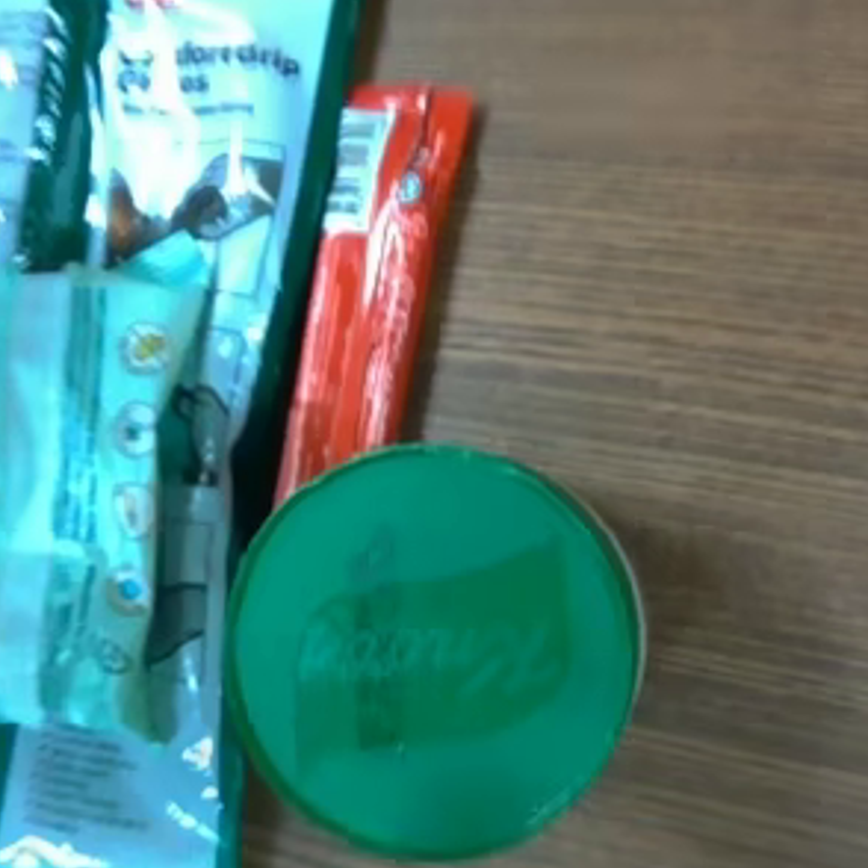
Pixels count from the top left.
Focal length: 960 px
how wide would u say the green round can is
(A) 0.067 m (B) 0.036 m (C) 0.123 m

A

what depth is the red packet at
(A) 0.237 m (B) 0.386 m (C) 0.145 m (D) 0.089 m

A

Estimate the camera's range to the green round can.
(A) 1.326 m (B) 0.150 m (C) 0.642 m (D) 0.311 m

B

